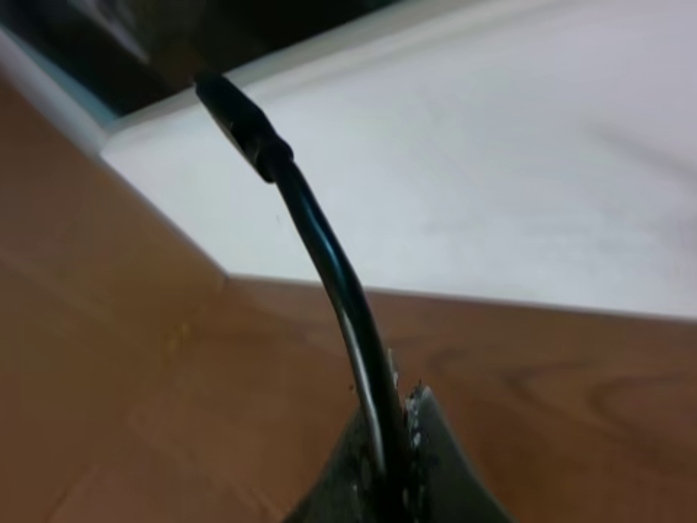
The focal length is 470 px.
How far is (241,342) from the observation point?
2.884 ft

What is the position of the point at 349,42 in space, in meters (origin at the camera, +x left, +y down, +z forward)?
(-0.001, -0.198, 0.426)

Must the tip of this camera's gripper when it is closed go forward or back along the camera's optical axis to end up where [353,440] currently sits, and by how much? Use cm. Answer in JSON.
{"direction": "back", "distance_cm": 1.8}

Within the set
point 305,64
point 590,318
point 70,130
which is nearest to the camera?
point 305,64

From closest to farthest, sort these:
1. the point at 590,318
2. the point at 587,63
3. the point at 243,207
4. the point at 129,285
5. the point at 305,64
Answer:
the point at 587,63 < the point at 305,64 < the point at 590,318 < the point at 243,207 < the point at 129,285

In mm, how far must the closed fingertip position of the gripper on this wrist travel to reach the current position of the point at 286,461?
599

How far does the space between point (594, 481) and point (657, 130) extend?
313 mm

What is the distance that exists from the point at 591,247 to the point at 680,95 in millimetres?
183

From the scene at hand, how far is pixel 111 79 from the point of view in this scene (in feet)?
2.54

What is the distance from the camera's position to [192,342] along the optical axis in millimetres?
976

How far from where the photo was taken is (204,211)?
0.88 meters

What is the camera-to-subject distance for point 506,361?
549mm

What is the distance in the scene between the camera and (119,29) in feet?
2.12

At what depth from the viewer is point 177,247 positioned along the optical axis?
1.00 meters

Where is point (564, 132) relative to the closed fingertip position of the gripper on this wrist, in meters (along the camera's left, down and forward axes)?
(-0.165, -0.137, 0.268)

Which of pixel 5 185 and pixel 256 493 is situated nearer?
pixel 256 493

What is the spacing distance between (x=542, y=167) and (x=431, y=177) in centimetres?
11.9

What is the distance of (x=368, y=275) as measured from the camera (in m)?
0.74

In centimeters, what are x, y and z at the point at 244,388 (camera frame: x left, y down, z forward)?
(16.8, 20.8, 78.8)

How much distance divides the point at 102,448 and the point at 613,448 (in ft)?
2.83

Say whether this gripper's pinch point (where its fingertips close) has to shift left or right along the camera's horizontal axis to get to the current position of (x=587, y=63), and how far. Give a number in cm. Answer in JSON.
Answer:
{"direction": "right", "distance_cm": 15.8}

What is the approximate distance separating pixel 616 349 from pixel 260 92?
1.565 feet

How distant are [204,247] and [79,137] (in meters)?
0.30

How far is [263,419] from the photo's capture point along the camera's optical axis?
715 mm

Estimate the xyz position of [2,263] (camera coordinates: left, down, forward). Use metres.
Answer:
(0.556, 0.003, 0.803)

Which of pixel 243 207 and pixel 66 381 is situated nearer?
pixel 243 207

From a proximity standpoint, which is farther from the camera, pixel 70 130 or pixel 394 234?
pixel 70 130
